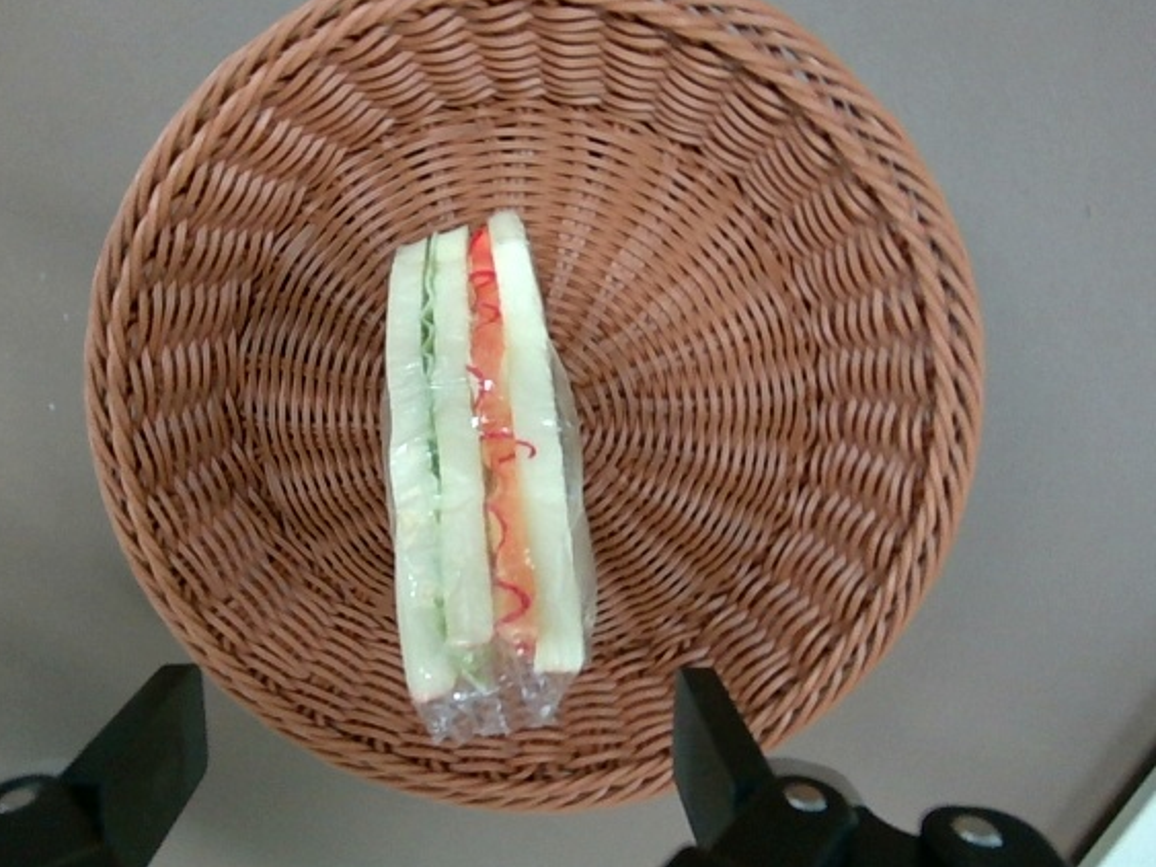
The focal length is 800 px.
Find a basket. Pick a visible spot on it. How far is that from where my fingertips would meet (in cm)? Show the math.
Where the fingertips would meet: pixel (445, 678), depth ≈ 16.3 cm
Basket: pixel (807, 333), depth ≈ 29.0 cm
Ahead = object depth − fingertip depth = 29.0 − 16.3 = 12.7 cm
Right of the fingertips ≈ 12.3 cm
Down from the fingertips ≈ -8.5 cm
Straight-line distance = √(ahead² + right² + down²) = √(12.7² + 12.3² + (-8.5)²) = 19.6 cm
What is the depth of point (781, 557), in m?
0.305
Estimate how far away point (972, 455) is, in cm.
25.0
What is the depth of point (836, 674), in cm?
27.5
